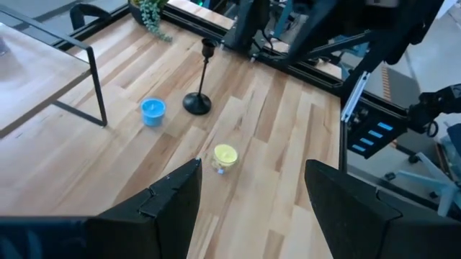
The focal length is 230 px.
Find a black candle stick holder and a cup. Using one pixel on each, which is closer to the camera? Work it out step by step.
Black candle stick holder: pixel (196, 101), depth ~ 55.9 cm
Cup: pixel (153, 104), depth ~ 49.4 cm
Comparison: 49.4 < 55.9
Closer: cup
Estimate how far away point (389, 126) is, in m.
0.783
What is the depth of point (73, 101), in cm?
48.7
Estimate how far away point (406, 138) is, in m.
2.318
